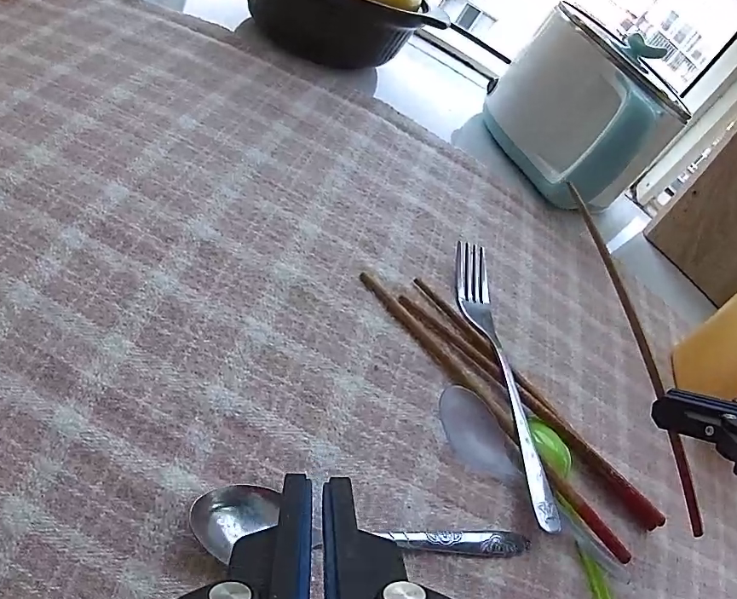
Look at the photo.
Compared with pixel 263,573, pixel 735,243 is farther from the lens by 0.455 m.
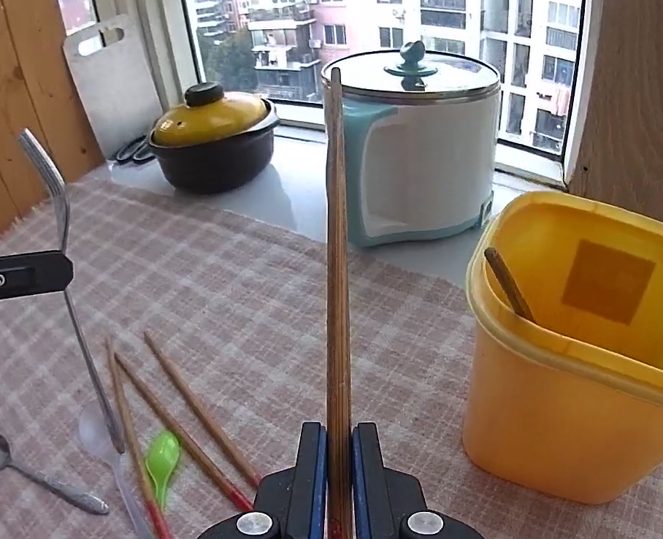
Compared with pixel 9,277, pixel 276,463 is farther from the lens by 0.106 m.
